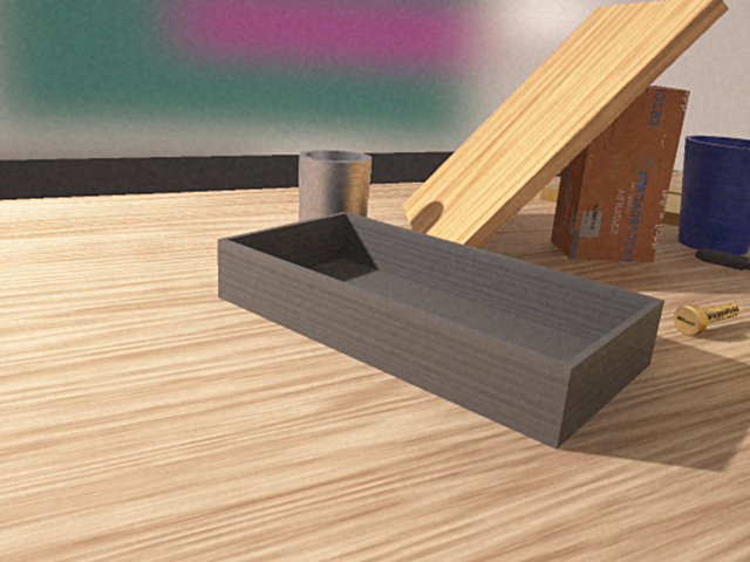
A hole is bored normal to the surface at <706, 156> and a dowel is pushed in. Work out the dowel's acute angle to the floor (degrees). 8
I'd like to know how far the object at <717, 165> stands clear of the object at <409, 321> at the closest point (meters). 0.216
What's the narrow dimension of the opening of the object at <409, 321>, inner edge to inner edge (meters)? 0.088
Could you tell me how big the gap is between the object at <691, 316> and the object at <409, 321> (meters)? 0.046
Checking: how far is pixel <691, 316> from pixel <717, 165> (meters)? 0.180
